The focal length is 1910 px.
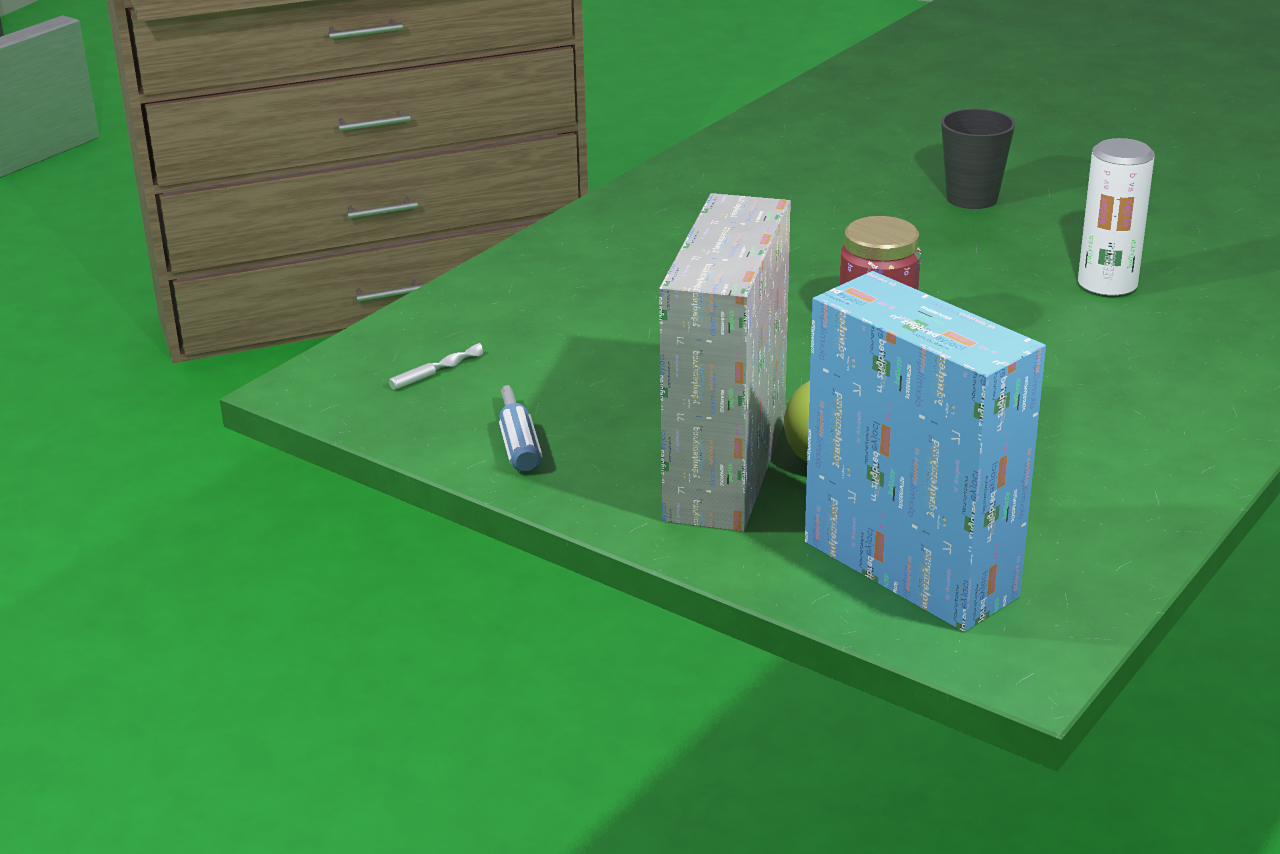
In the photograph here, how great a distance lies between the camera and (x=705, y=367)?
133.9 cm

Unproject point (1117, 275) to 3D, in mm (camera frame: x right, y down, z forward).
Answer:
(424, -134, 1698)

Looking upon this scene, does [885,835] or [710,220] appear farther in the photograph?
[885,835]

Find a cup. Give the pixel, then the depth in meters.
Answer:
(975, 155), 1.845 meters

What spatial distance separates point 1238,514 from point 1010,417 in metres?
0.282

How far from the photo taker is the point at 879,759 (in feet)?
7.448

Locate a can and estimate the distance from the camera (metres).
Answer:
[1115,217], 1.671 metres

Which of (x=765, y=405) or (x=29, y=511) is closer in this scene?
(x=765, y=405)

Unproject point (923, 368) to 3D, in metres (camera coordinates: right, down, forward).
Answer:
(0.182, -0.038, 1.231)

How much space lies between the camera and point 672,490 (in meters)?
1.399

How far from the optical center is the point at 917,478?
1273mm

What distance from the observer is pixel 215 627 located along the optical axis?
251.8cm

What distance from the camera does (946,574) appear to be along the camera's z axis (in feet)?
4.216

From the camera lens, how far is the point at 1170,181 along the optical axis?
193.2 centimetres

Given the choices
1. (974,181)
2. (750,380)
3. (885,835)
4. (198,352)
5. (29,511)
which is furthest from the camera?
(198,352)

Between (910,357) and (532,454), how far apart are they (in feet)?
1.150

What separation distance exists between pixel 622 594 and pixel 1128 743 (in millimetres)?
685

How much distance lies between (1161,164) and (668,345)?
2.767 ft

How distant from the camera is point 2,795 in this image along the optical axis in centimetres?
224.2
